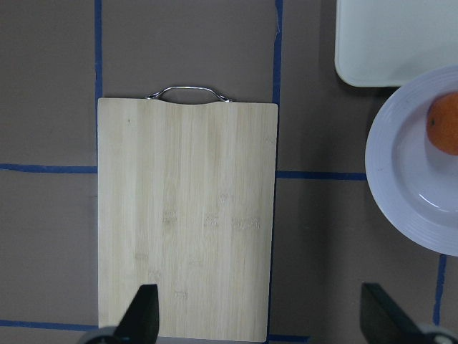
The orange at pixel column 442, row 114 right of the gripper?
Yes.
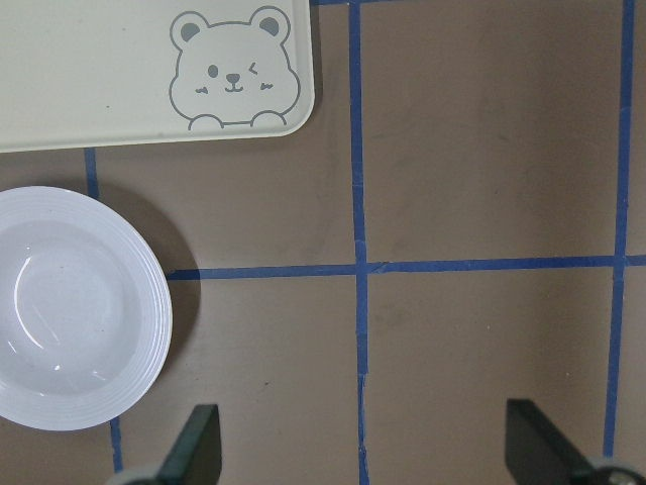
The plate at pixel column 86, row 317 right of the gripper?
No.
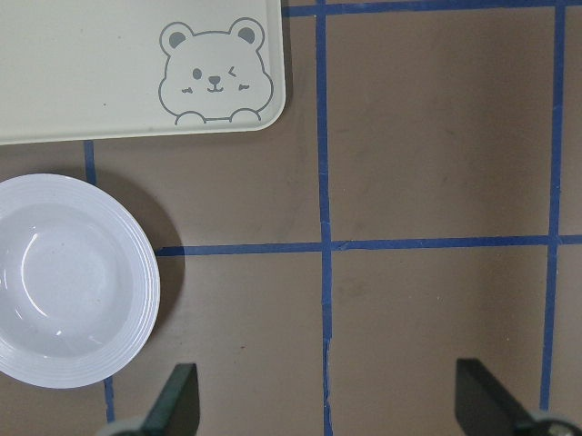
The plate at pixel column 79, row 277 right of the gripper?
No.
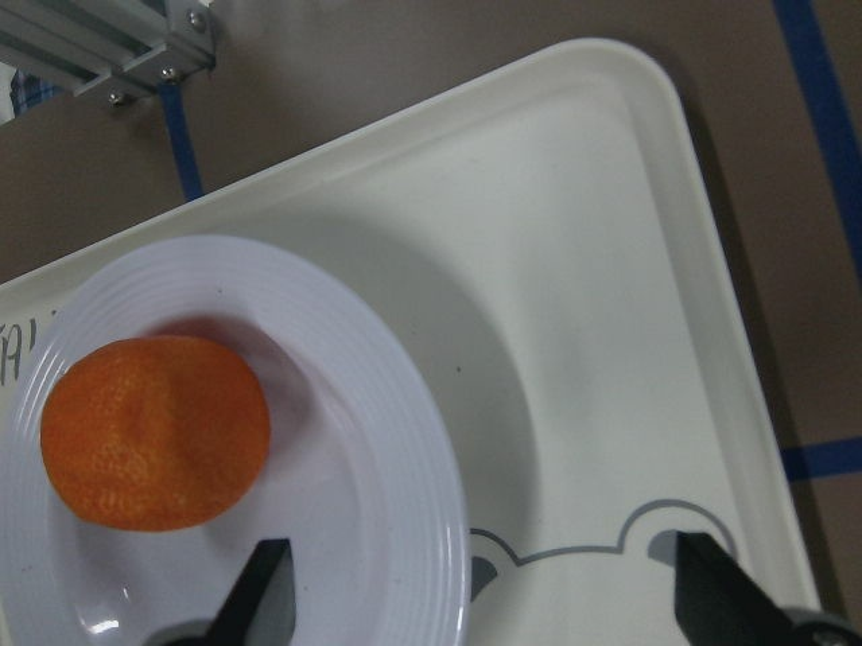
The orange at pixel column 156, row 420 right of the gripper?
No.
